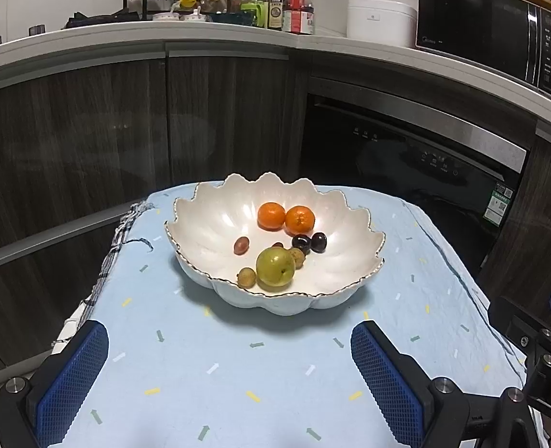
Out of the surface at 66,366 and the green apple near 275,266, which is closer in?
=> The surface at 66,366.
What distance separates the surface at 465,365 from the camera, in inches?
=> 10.9 in.
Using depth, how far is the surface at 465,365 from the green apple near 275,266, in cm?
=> 27.5 cm.
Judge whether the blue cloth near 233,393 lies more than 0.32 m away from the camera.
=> Nope.
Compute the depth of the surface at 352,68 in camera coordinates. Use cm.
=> 65.3 cm.
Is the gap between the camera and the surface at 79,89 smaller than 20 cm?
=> Nope.
